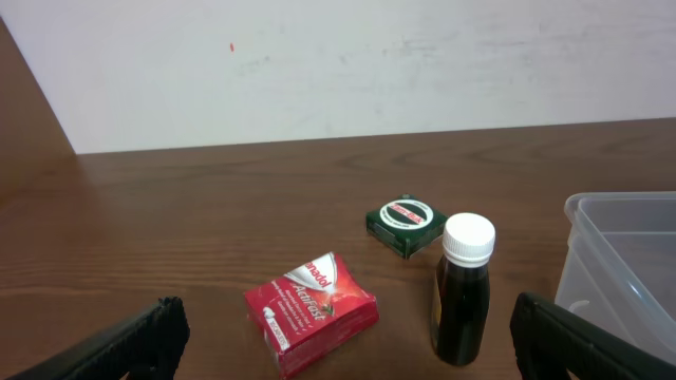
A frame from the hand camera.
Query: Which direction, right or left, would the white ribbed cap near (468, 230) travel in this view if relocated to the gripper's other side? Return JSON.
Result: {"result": "left"}
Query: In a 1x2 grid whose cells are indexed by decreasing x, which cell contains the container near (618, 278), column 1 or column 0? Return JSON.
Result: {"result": "column 0"}
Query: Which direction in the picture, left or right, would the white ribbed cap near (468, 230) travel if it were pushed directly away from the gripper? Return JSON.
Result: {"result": "right"}
